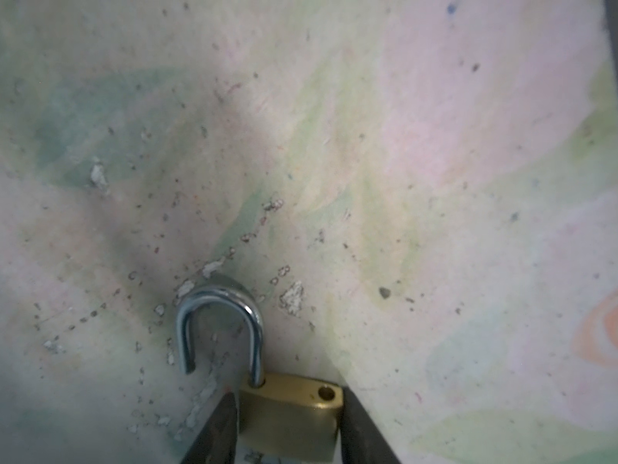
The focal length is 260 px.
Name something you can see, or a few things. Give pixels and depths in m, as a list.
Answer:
- brass padlock (287,418): 0.082 m

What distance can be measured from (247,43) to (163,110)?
0.027 m

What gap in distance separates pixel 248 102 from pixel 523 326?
100 millimetres

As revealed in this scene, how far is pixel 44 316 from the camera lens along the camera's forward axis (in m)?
0.085

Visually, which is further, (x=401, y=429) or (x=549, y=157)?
(x=401, y=429)

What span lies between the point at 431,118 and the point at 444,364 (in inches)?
2.81

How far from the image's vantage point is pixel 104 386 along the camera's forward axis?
9.3cm

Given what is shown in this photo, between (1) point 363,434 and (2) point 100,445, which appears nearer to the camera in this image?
(1) point 363,434

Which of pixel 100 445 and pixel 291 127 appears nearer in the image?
pixel 291 127

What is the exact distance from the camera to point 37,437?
0.103 m

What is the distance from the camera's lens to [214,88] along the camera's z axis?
6.6 centimetres

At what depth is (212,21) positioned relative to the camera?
6.3 cm

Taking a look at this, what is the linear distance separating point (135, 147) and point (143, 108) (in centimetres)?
1.0

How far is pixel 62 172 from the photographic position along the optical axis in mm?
72

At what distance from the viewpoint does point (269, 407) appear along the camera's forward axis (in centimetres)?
8.2

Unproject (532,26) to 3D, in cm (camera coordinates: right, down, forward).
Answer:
(4.7, -4.0, 6.4)

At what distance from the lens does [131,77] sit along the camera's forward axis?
0.065m

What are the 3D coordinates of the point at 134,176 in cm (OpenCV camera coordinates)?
(-5.0, -1.5, 7.2)
